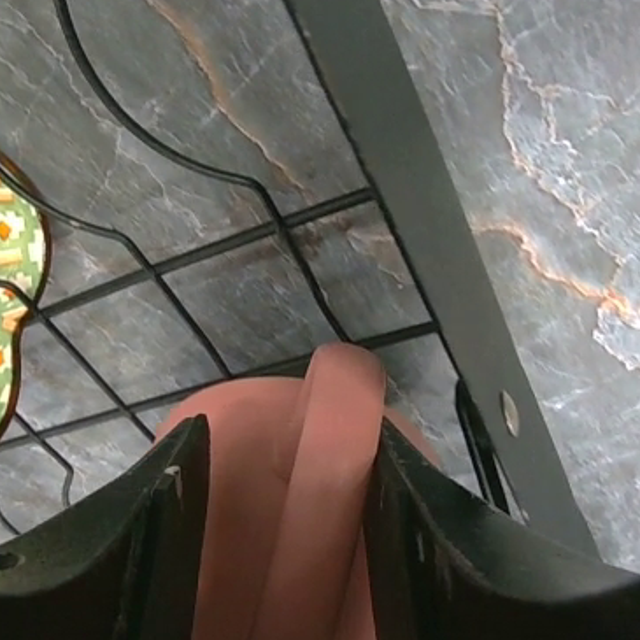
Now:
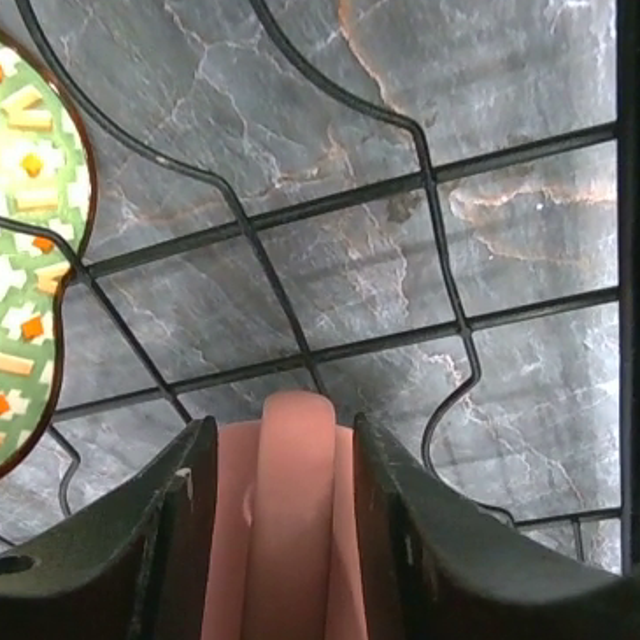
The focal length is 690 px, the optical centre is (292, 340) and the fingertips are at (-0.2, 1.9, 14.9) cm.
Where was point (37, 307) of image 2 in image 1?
[1, 342]
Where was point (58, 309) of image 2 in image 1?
[17, 344]
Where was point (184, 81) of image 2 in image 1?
[108, 157]
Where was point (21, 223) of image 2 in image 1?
out of view
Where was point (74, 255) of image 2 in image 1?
[30, 300]
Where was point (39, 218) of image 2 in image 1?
[8, 271]
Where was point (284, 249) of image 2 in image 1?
[220, 288]
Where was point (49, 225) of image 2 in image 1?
[14, 277]
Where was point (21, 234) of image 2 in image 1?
out of view
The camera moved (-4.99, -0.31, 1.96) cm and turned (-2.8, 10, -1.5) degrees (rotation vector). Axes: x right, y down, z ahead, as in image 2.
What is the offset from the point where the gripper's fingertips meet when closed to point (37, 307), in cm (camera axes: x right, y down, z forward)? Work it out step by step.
In image 1: (1, 342)
Lens distortion: small
Corrected for the turn = (1, 342) rotated by (2.8, -10, 1.5) degrees = (-154, 297)
Disparity in x = -154 - 37 = -191 px
Pixels from centre = -154 - 292 = -446 px
Depth = (focal length * move right - pixels from centre * move ahead) / disparity = (690 * (-4.99) - (-446) * 1.96) / (-191) = (-3443.1 - (-874.16)) / (-191) = -2568.94 / (-191) = 13.4 cm
Right of the camera = (x - centre x) * depth / focal length = (37 - 292) * 13.4 / 690 = -5.0 cm
Down from the camera = (y - centre y) * depth / focal length = (307 - 340) * 13.4 / 690 = -0.6 cm
Offset = (right, down, depth) - fingertips = (-5.0, -0.6, 13.4) - (-0.2, 1.9, 14.9) = (-4.8, -2.5, -1.5) cm
Would the fingertips close on that exact spot? no
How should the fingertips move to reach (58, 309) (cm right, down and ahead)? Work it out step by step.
In image 1: (17, 344)
Lens distortion: small
Corrected for the turn = (17, 344) rotated by (2.8, -10, 1.5) degrees = (-135, 299)
Disparity in x = -135 - 58 = -193 px
Pixels from centre = -135 - 292 = -427 px
Depth = (focal length * move right - pixels from centre * move ahead) / disparity = (690 * (-4.99) - (-427) * 1.96) / (-193) = (-3443.1 - (-836.92)) / (-193) = -2606.18 / (-193) = 13.5 cm
Right of the camera = (x - centre x) * depth / focal length = (58 - 292) * 13.5 / 690 = -4.6 cm
Down from the camera = (y - centre y) * depth / focal length = (309 - 340) * 13.5 / 690 = -0.6 cm
Offset = (right, down, depth) - fingertips = (-4.6, -0.6, 13.5) - (-0.2, 1.9, 14.9) = (-4.4, -2.5, -1.4) cm
Would the fingertips close on that exact spot? no
